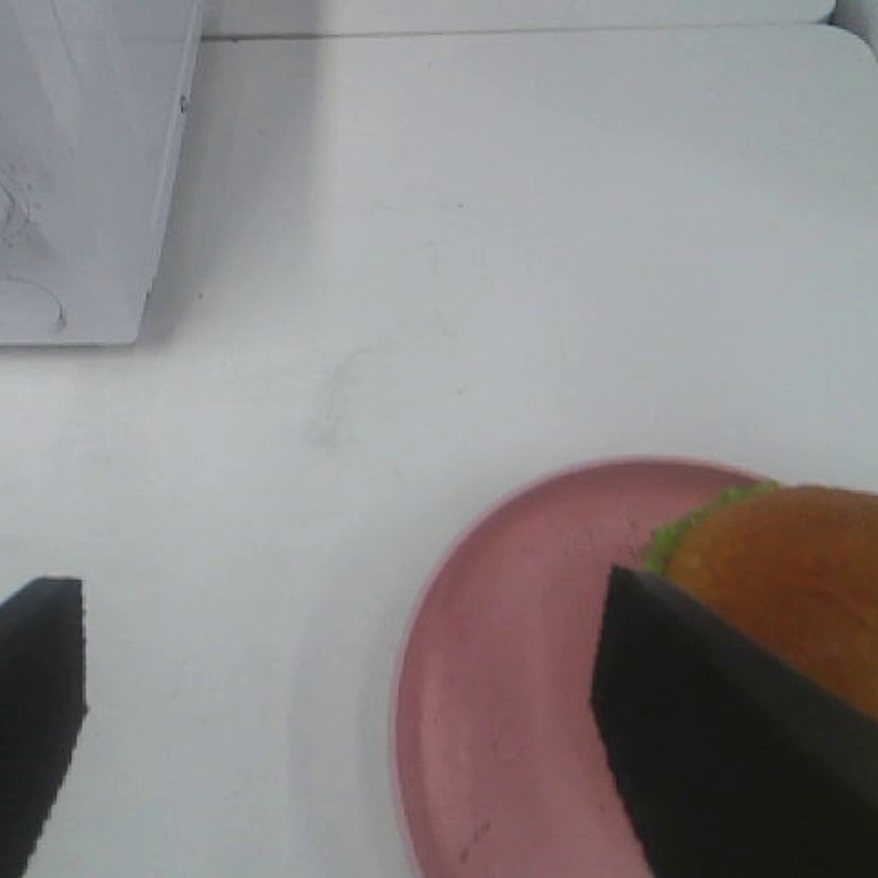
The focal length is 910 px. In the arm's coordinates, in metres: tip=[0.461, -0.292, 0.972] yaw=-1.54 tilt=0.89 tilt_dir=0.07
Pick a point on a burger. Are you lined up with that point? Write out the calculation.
Burger: at (816, 586)
Where the gripper would land if it went straight down: (357, 827)
Error right in the image ≈ 0.131 m
Error up in the image ≈ 0.052 m
Image right, in the arm's axes = (cos(yaw), sin(yaw)) = (cos(-1.54), sin(-1.54)) = (0.031, -1.000)
Image up, in the arm's axes = (-sin(yaw), cos(yaw)) = (1.000, 0.031)
Move = error right · image right + error up · image up = 0.131 · (0.031, -1.000) + 0.052 · (1.000, 0.031) = (0.056, -0.129) m
New position = tip + move = (0.461, -0.292) + (0.056, -0.129) = (0.517, -0.421) m
Distance to move = √(0.056² + (-0.129)²) = 0.141 m
Lined up (within 0.02 m)? 0.141 ≥ 0.02, so no
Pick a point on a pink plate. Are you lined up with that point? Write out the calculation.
Pink plate: at (524, 714)
Where the gripper would land if it went straight down: (357, 827)
Error right in the image ≈ 0.062 m
Error up in the image ≈ 0.037 m
Image right, in the arm's axes = (cos(yaw), sin(yaw)) = (cos(-1.54), sin(-1.54)) = (0.031, -1.000)
Image up, in the arm's axes = (-sin(yaw), cos(yaw)) = (1.000, 0.031)
Move = error right · image right + error up · image up = 0.062 · (0.031, -1.000) + 0.037 · (1.000, 0.031) = (0.039, -0.061) m
New position = tip + move = (0.461, -0.292) + (0.039, -0.061) = (0.500, -0.353) m
Distance to move = √(0.039² + (-0.061)²) = 0.072 m
Lined up (within 0.02 m)? 0.072 ≥ 0.02, so no
